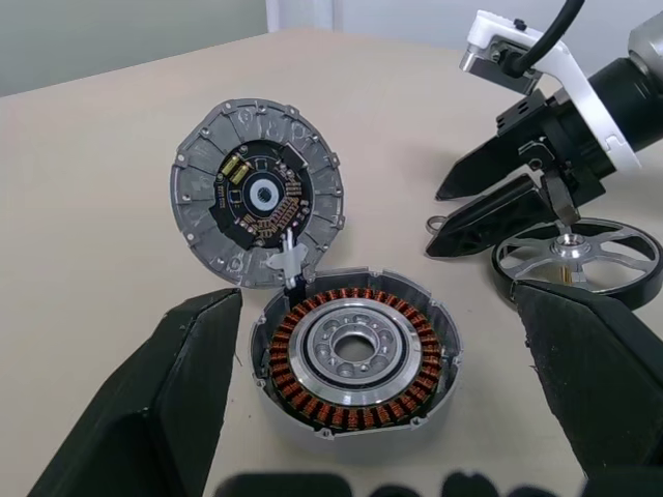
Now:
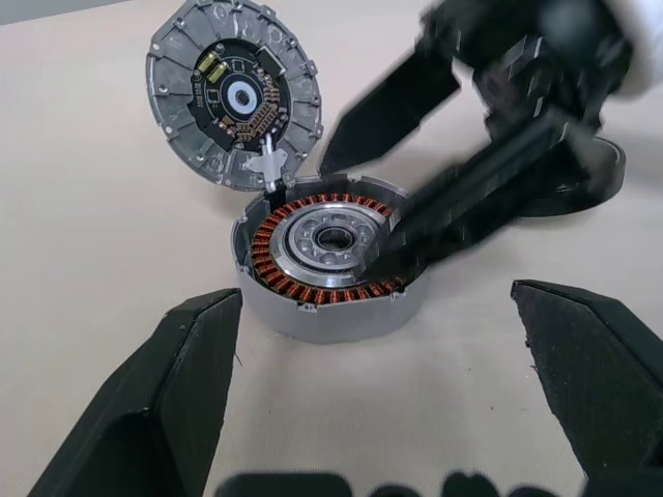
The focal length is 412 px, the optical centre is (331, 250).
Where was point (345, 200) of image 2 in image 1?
[366, 296]
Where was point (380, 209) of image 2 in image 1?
[402, 308]
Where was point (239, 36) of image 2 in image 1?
[263, 137]
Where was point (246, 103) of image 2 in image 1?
[267, 199]
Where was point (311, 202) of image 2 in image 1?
[331, 298]
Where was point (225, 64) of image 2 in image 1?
[248, 164]
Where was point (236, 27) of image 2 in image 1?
[260, 128]
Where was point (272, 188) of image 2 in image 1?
[292, 284]
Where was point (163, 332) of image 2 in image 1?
on the gripper
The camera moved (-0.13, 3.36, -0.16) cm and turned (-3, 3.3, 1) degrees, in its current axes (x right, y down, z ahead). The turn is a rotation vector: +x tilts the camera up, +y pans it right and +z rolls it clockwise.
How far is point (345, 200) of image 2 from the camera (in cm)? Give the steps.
Same point in image 1: (366, 296)
Lens distortion: small
With the camera's turn undone = (366, 296) rotated by (3, -3.3, -1) degrees = (343, 274)
Disparity in y = 274 - 200 = 74 px
Pixels from centre = 274 - 250 = 24 px
Depth = (focal length * move down - pixels from centre * move ahead) / disparity = (412 * 3.36 - 24 * (-0.16)) / 74 = (1384.32 - (-3.84)) / 74 = 1388.16 / 74 = 18.8 cm
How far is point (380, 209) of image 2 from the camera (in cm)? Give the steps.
Same point in image 1: (402, 308)
Lens distortion: small
With the camera's turn undone = (402, 308) rotated by (3, -3.3, -1) degrees = (378, 285)
Disparity in y = 285 - 209 = 76 px
Pixels from centre = 285 - 250 = 35 px
Depth = (focal length * move down - pixels from centre * move ahead) / disparity = (412 * 3.36 - 35 * (-0.16)) / 76 = (1384.32 - (-5.6)) / 76 = 1389.92 / 76 = 18.3 cm
